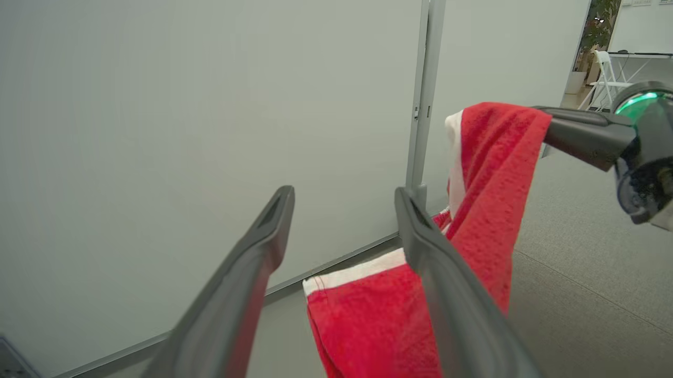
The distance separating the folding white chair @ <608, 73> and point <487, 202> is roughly 4.068 m.
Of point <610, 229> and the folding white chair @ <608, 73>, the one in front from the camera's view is point <610, 229>.
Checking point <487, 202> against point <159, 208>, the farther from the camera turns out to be point <159, 208>.
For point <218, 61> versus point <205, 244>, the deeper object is point <205, 244>.
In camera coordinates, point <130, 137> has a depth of 0.418 m.
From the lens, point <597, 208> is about 0.479 m away.
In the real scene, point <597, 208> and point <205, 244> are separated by 0.809 m, point to point.
